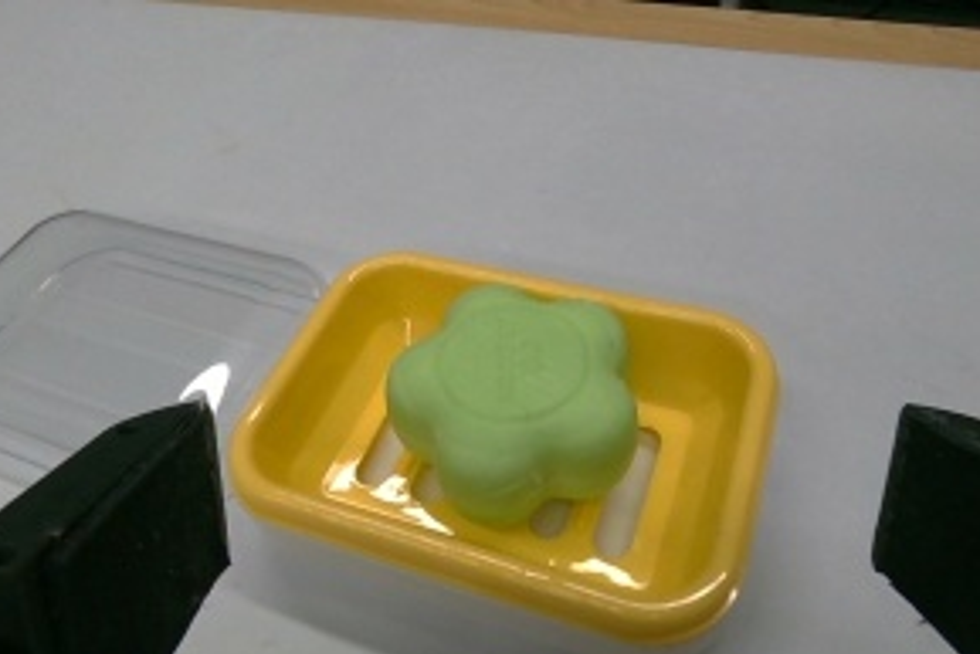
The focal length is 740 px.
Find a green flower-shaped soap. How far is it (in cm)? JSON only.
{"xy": [513, 401], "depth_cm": 17.5}
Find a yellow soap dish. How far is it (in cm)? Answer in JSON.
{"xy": [723, 493], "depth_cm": 17.1}
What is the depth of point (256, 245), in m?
0.29
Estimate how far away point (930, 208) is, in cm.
26.7
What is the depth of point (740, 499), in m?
0.17
